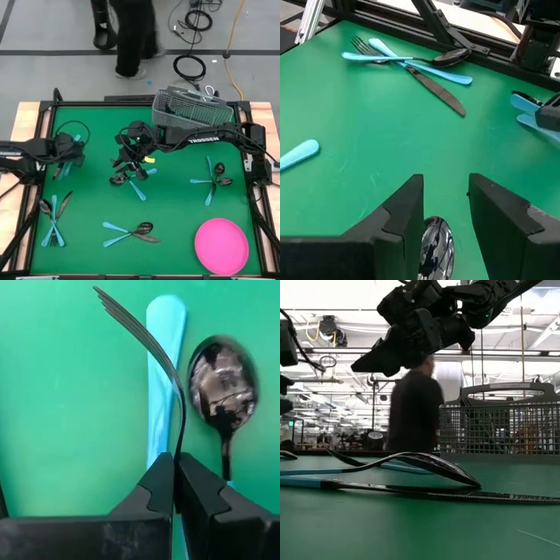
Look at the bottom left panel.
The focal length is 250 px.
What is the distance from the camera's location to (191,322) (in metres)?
0.138

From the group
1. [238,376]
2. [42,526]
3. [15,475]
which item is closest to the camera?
[42,526]

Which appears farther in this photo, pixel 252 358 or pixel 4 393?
pixel 4 393

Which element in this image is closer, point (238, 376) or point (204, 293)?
point (238, 376)

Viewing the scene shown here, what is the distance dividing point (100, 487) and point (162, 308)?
101mm

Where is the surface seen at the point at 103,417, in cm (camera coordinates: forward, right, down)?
(13.7, -2.0, -0.1)

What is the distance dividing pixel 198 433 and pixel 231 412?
2.1cm

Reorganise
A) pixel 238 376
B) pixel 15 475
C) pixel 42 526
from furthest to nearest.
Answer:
pixel 15 475, pixel 238 376, pixel 42 526

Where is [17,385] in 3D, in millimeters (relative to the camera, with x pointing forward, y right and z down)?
(147, -70, -20)

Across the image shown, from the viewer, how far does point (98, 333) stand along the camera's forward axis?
0.144 metres

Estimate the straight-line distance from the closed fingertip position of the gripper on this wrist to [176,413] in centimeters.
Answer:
3.2

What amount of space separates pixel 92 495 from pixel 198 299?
12.1 centimetres

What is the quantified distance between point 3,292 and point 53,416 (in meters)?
0.086

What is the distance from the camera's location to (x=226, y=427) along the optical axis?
117 millimetres

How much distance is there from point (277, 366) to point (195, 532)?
0.101 meters

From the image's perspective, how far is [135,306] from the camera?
143 mm

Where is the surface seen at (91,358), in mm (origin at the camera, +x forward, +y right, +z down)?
(143, -27, -34)

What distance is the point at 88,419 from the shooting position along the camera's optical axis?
13.8cm

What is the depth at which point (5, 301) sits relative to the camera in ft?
0.510

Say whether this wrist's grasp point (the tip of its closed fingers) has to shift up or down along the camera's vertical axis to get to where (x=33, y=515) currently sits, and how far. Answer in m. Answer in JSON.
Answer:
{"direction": "down", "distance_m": 0.031}

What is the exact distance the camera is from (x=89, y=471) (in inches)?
5.28

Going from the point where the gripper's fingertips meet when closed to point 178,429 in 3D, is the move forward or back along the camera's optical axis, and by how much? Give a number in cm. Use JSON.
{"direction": "forward", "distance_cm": 2.0}

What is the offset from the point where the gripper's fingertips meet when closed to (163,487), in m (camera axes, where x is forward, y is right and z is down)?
(-0.036, -0.008, -0.001)

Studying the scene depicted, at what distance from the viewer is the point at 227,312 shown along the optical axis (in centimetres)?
13.6

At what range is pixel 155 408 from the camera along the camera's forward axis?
13.0cm

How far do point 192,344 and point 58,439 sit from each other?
3.51 inches
